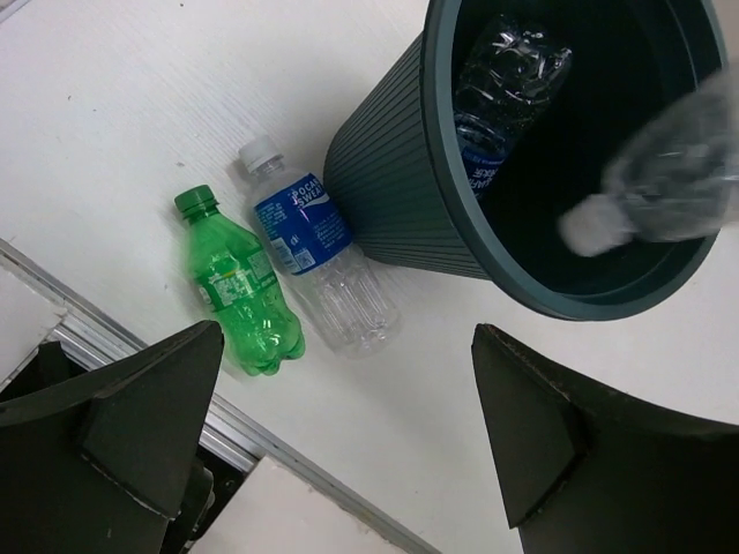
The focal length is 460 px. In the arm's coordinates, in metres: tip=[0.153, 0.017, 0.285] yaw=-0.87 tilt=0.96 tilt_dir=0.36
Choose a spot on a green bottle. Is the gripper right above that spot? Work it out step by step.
Green bottle: at (229, 268)
Spot straight below the gripper: (229, 301)
Error right in the picture ≈ 0.000 m
Error up in the picture ≈ 0.026 m
Picture right, in the arm's axes = (cos(yaw), sin(yaw)) = (cos(-0.87), sin(-0.87)) = (0.645, -0.764)
Picture up, in the arm's axes = (-sin(yaw), cos(yaw)) = (0.764, 0.645)
Move = error right × picture right + error up × picture up = 0.000 × (0.645, -0.764) + 0.026 × (0.764, 0.645) = (0.020, 0.017) m
Goal = tip + move = (0.153, 0.017) + (0.020, 0.017) = (0.173, 0.034) m
Distance to move = √(0.020² + 0.017²) = 0.026 m
Lined up (within 0.02 m)? 0.026 ≥ 0.02, so no
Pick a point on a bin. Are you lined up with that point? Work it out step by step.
Bin: at (394, 172)
Spot straight below the gripper: (229, 301)
Error right in the picture ≈ 0.082 m
Error up in the picture ≈ 0.084 m
Picture right, in the arm's axes = (cos(yaw), sin(yaw)) = (cos(-0.87), sin(-0.87)) = (0.645, -0.764)
Picture up, in the arm's axes = (-sin(yaw), cos(yaw)) = (0.764, 0.645)
Move = error right × picture right + error up × picture up = 0.082 × (0.645, -0.764) + 0.084 × (0.764, 0.645) = (0.117, -0.008) m
Goal = tip + move = (0.153, 0.017) + (0.117, -0.008) = (0.270, 0.009) m
Distance to move = √(0.117² + (-0.008)²) = 0.117 m
Lined up (within 0.02 m)? 0.117 ≥ 0.02, so no
